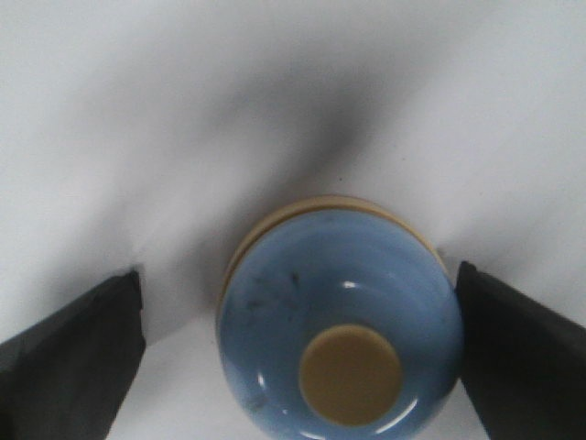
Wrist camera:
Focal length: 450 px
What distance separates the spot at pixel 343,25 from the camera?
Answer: 12.5 cm
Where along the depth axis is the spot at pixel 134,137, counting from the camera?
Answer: 12.1 cm
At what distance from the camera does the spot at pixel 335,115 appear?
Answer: 12.6 cm
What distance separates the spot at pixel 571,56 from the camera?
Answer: 13.2 cm
